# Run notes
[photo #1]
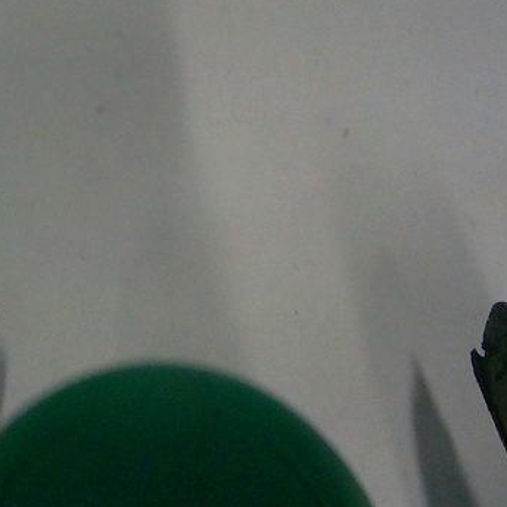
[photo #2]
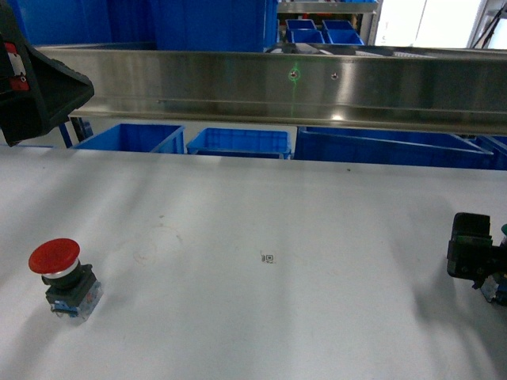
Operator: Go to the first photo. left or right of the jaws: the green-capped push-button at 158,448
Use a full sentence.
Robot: To center on the green-capped push-button at 158,448, the arm must translate left.
